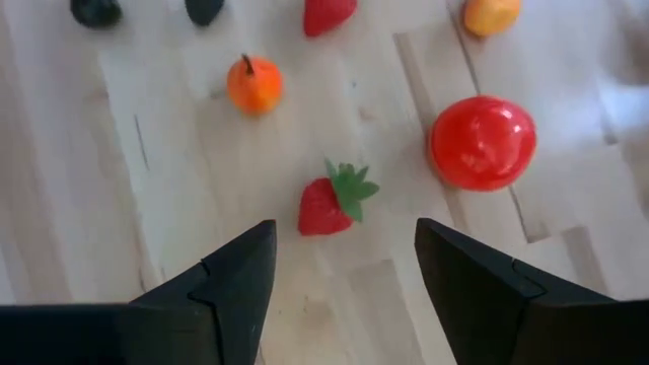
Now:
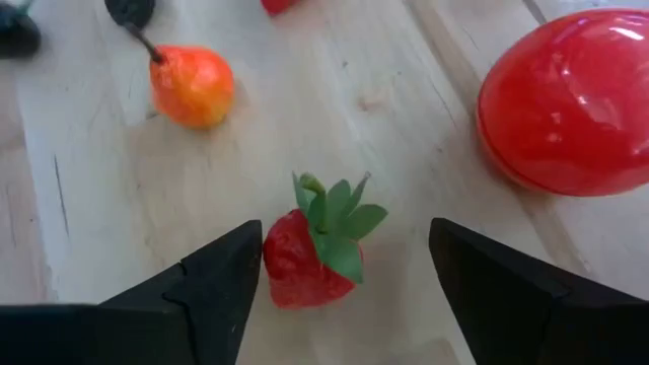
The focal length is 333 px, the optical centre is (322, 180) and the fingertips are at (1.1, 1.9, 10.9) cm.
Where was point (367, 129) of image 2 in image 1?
[363, 132]
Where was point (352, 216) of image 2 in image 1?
[359, 187]
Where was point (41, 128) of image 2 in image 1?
[122, 90]
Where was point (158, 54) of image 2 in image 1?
[252, 69]
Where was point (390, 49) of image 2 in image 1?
[384, 80]
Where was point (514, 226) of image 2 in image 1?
[437, 201]
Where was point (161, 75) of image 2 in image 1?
[247, 81]
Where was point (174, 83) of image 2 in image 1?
[254, 88]
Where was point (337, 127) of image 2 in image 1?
[345, 127]
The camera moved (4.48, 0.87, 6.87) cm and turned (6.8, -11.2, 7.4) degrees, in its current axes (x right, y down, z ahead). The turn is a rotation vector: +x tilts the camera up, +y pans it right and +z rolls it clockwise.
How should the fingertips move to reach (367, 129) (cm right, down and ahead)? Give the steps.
Same point in image 1: (363, 132)
Lens distortion: small
Without the rotation = (363, 132) rotated by (-6.8, 11.2, -7.4) degrees = (426, 161)
Parallax in x = 426 - 367 = 59 px
Pixels from centre = 426 - 322 = 104 px
Depth = (focal length * move right - pixels from centre * move ahead) / parallax = (333 * 4.48 - 104 * 6.87) / 59 = (1491.84 - 714.48) / 59 = 777.36 / 59 = 13.2 cm
Right of the camera = (x - centre x) * depth / focal length = (367 - 322) * 13.2 / 333 = 1.8 cm
Down from the camera = (y - centre y) * depth / focal length = (129 - 180) * 13.2 / 333 = -2.0 cm
From the fingertips = (right, down, depth) - fingertips = (1.8, -2.0, 13.2) - (1.1, 1.9, 10.9) = (0.7, -3.9, 2.3) cm
Is that point where the fingertips would close? no
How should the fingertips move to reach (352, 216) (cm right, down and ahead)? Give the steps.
Same point in image 1: (359, 187)
Lens distortion: small
Without the rotation = (359, 187) rotated by (-6.8, 11.2, -7.4) degrees = (431, 219)
Parallax in x = 431 - 352 = 79 px
Pixels from centre = 431 - 322 = 109 px
Depth = (focal length * move right - pixels from centre * move ahead) / parallax = (333 * 4.48 - 109 * 6.87) / 79 = (1491.84 - 748.83) / 79 = 743.01 / 79 = 9.4 cm
Right of the camera = (x - centre x) * depth / focal length = (352 - 322) * 9.4 / 333 = 0.8 cm
Down from the camera = (y - centre y) * depth / focal length = (216 - 180) * 9.4 / 333 = 1.0 cm
From the fingertips = (right, down, depth) - fingertips = (0.8, 1.0, 9.4) - (1.1, 1.9, 10.9) = (-0.3, -0.9, -1.5) cm
Is that point where the fingertips would close? maybe
